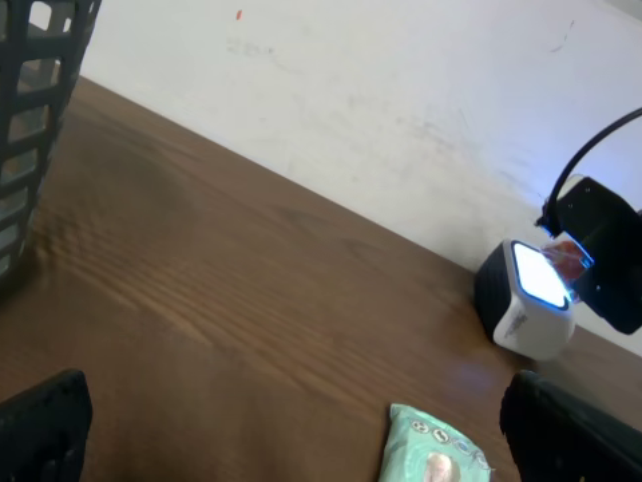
Identify the one closer to the camera: the spot at pixel 421,176 or the spot at pixel 201,429.
Answer: The spot at pixel 201,429
Identify the one closer to the camera: the spot at pixel 412,366 or the spot at pixel 157,276.
Answer: The spot at pixel 157,276
Identify the one closer to the camera: the spot at pixel 245,165 or the spot at pixel 79,358.
Answer: The spot at pixel 79,358
What's the distance from my viewpoint to the spot at pixel 19,168? Report lengths in inches.
Answer: 7.4 inches
